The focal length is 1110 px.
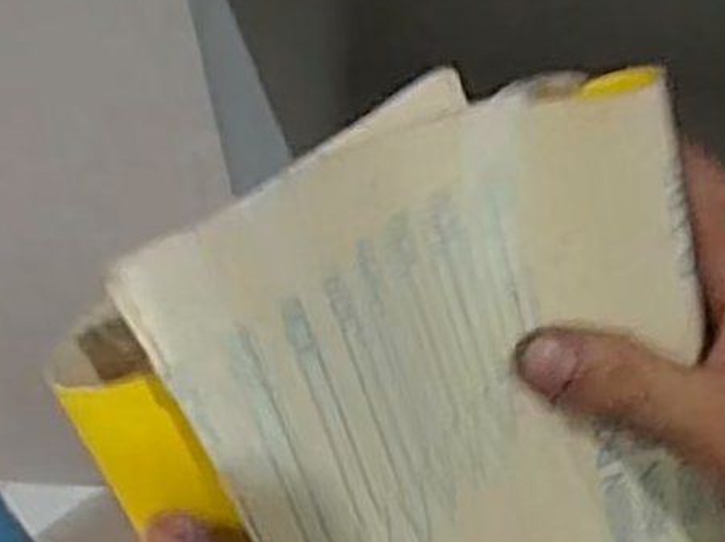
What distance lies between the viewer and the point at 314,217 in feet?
0.790

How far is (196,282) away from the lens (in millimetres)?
212

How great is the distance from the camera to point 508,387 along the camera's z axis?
0.965 ft

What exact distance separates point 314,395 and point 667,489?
0.141 m

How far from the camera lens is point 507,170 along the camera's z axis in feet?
0.940

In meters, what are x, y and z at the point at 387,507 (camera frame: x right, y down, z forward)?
(0.006, 0.053, 0.244)

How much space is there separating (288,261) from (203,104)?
1.258 ft

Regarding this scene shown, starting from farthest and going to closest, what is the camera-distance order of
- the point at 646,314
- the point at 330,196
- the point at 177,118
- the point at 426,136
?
the point at 177,118 > the point at 646,314 > the point at 426,136 > the point at 330,196

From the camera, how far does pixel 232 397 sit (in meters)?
0.215

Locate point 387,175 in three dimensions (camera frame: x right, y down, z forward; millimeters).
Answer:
(6, -22, 264)

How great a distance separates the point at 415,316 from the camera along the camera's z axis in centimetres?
26.8

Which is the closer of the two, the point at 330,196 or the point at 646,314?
the point at 330,196

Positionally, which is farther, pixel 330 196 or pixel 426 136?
pixel 426 136

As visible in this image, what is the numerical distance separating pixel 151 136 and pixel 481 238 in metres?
0.357

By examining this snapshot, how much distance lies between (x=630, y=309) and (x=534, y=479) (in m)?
0.054

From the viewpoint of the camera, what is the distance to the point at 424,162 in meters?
0.274

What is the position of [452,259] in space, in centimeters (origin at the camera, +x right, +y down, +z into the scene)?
(2.3, -0.3, 28.4)

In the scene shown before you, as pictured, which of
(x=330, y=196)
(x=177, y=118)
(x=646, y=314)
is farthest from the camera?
(x=177, y=118)

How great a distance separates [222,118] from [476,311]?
36.3cm

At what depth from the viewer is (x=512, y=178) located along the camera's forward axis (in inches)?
11.33

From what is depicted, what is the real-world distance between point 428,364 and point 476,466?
33 millimetres

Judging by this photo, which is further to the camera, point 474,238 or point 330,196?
point 474,238

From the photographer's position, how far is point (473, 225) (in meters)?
0.287
